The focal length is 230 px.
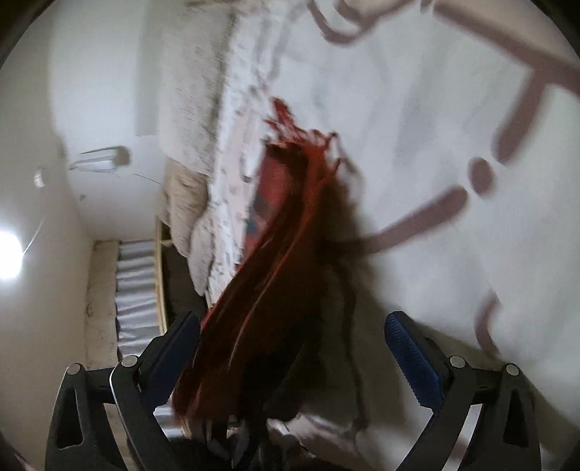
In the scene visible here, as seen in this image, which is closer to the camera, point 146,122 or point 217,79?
point 217,79

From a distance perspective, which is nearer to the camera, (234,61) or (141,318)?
(234,61)

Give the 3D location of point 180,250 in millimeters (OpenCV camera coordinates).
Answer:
(-606, 78, 1163)

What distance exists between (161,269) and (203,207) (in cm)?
51.8

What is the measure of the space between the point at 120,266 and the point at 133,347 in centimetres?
64.9

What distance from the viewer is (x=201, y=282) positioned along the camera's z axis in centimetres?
117.0

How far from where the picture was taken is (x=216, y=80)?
1.927 ft

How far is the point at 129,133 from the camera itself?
1025 millimetres

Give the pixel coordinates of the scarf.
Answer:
(275, 260)

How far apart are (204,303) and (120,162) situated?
1.016 metres

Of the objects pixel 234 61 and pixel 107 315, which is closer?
pixel 234 61

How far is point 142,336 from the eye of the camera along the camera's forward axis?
1163 mm

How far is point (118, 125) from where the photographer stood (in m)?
0.948

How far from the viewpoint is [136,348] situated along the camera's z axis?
43.24 inches

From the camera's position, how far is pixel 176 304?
1129mm

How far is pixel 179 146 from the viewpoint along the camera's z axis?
0.836m

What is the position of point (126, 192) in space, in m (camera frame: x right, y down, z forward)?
(-1.158, -0.319, 1.303)

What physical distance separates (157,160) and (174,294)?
861 millimetres
